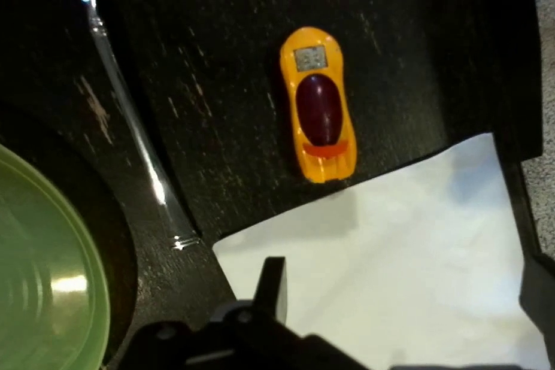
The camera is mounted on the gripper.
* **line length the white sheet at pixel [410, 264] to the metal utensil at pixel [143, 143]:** 15.8 cm.
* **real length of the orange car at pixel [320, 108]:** 7.3 cm.
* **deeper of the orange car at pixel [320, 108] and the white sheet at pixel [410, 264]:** The white sheet.
